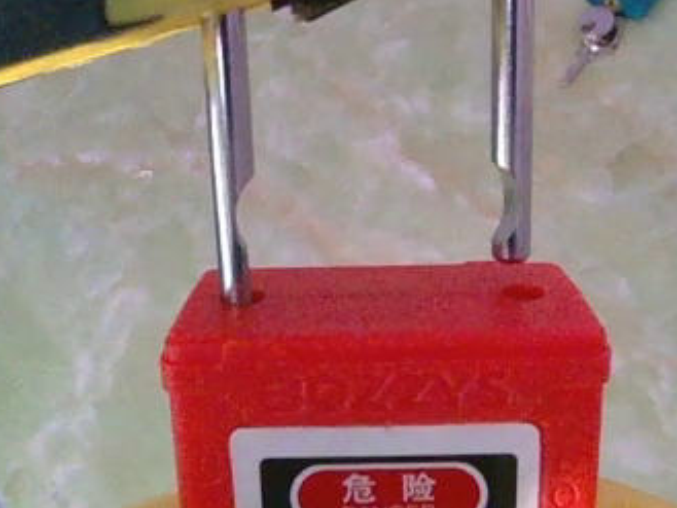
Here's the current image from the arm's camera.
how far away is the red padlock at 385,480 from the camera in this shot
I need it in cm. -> 7.0 cm
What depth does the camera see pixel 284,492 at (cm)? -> 7.0 cm
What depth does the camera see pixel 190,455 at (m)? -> 0.070 m
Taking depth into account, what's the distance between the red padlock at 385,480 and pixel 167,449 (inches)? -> 9.0 in
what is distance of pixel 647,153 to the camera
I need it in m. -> 0.265 m
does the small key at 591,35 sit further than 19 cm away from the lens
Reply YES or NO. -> YES
